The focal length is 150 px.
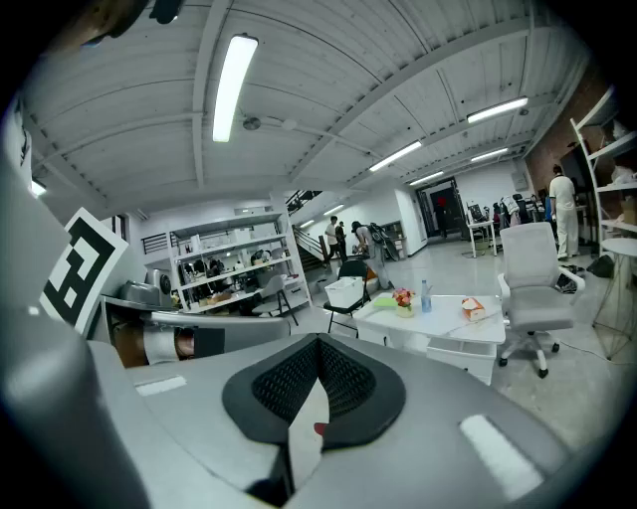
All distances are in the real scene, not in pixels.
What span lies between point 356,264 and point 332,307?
0.542 metres

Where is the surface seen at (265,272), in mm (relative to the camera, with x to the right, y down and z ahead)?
(-872, 222, 2361)

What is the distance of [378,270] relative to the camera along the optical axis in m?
2.601

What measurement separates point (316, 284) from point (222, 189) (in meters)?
2.880

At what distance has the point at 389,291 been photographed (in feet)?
7.985

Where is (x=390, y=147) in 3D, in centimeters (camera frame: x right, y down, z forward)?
(160.4, -250.4, 272.2)

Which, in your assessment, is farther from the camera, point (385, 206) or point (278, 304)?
point (385, 206)

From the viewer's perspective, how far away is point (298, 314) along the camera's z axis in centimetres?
251.3

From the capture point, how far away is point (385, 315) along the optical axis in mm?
1003

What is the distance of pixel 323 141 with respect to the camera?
7.018ft

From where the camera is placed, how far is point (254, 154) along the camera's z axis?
85.82 inches

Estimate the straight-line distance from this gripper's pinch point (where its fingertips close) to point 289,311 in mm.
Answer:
2829

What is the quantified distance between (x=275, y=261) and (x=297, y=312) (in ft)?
3.278

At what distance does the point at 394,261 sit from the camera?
4.515 metres

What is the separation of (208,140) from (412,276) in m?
4.201

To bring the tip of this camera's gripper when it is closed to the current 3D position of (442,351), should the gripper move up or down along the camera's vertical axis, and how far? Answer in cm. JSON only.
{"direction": "down", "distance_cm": 46.4}

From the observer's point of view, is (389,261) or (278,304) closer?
(278,304)

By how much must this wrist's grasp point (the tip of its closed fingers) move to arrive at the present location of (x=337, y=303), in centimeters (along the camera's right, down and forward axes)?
(19.1, 37.8, 131.0)

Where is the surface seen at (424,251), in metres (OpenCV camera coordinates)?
(3.714, -0.293, 4.661)

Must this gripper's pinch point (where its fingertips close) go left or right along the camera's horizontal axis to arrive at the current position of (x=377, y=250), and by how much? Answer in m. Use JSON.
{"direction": "right", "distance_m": 1.051}

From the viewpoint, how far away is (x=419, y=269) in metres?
3.027

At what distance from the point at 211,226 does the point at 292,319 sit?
2.006 m

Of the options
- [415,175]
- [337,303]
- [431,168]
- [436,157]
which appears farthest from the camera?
[415,175]

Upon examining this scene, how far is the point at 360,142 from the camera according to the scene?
2.481m

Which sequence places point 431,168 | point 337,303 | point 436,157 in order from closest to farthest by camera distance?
point 337,303 < point 436,157 < point 431,168

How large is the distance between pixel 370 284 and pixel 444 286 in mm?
1192
